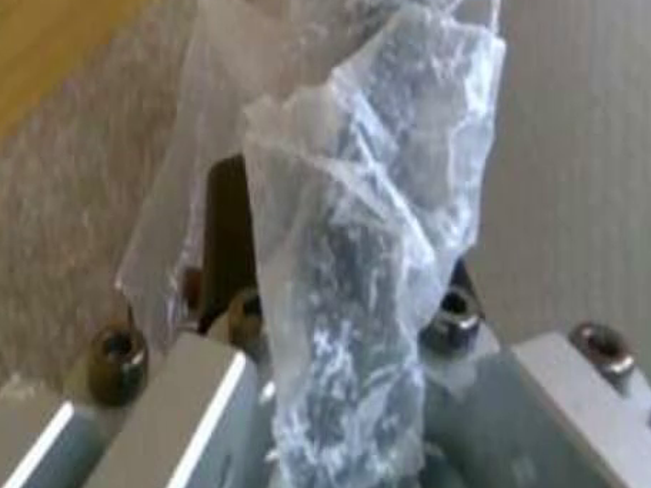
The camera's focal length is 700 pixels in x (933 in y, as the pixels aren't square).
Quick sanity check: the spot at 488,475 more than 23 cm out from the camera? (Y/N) N.
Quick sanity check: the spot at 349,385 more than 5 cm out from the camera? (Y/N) Y.
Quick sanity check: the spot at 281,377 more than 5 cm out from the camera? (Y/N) Y.
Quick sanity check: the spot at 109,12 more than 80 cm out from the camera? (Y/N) N.
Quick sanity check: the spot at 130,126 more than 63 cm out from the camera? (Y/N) N.
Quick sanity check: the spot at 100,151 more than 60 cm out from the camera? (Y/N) N.
